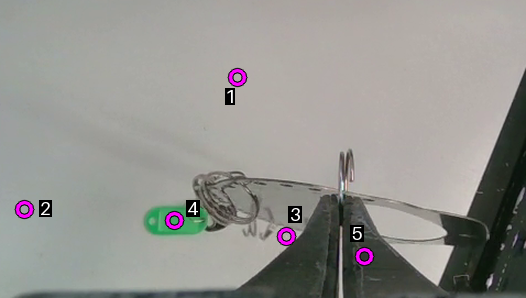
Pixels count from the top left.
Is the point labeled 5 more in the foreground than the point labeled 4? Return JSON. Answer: {"estimate": true}
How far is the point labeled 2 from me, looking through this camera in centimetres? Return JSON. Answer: {"estimate_cm": 40.7}
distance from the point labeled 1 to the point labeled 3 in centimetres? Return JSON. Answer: {"estimate_cm": 14.3}
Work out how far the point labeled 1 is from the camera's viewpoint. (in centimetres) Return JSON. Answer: {"estimate_cm": 42.0}
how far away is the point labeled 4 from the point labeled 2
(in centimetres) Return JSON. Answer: {"estimate_cm": 11.7}
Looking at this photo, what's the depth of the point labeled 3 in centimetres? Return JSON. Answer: {"estimate_cm": 38.5}
